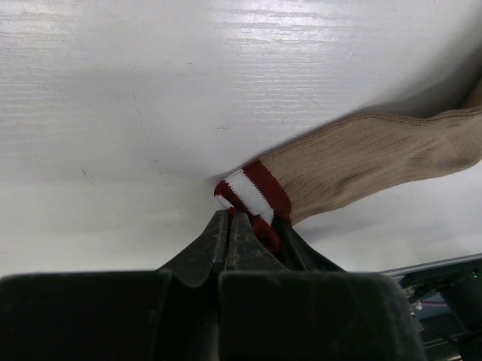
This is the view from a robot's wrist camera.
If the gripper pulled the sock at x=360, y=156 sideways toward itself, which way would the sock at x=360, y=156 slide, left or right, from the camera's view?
left

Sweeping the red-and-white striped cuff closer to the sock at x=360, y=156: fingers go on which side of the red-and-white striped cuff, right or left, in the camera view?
left

